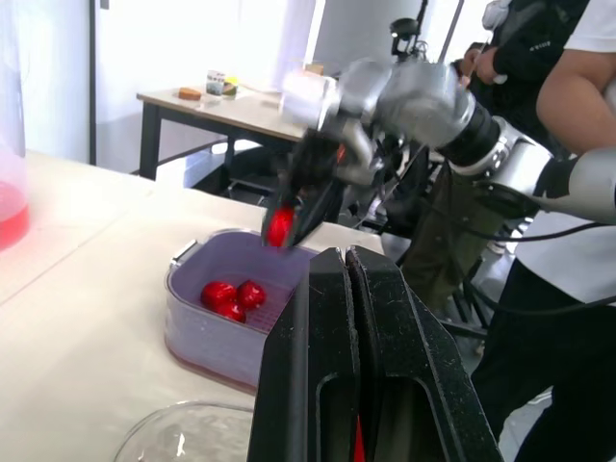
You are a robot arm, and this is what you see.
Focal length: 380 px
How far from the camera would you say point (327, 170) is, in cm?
About 27.9 centimeters from the camera.
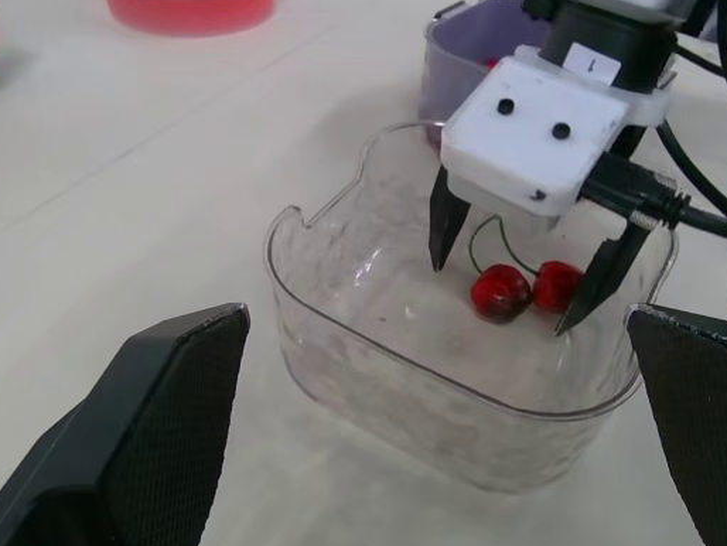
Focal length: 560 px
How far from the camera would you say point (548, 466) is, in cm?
About 21.3 centimeters from the camera.
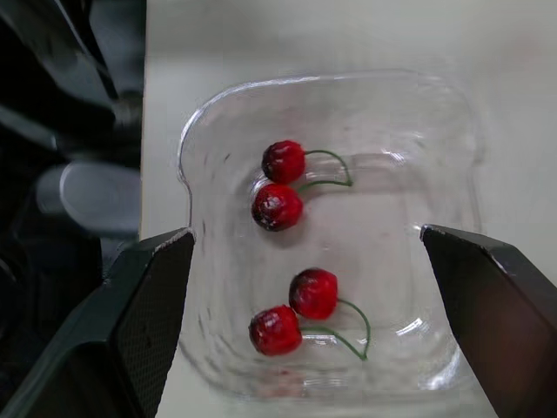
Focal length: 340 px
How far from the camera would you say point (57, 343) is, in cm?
About 5.5 centimeters from the camera.
